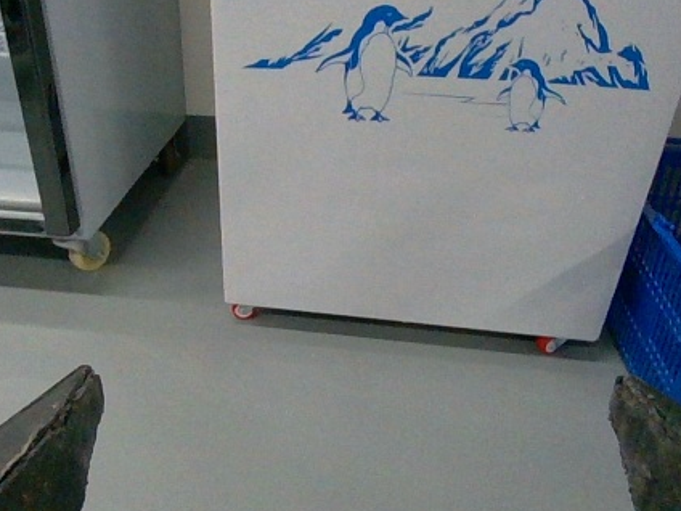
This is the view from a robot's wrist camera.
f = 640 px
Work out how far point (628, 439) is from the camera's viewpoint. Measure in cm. 9.8cm
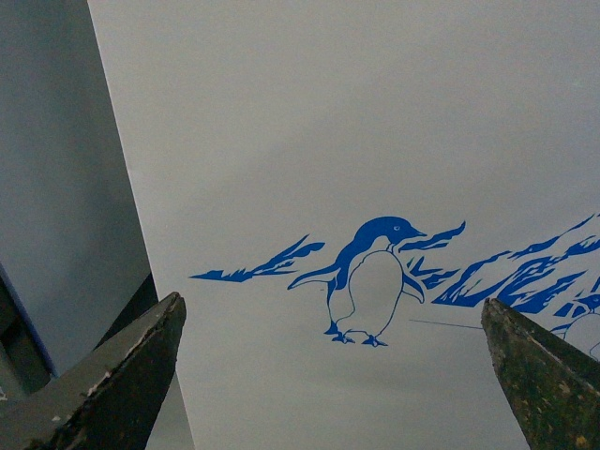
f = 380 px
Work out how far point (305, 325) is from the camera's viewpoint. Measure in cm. 31.5cm
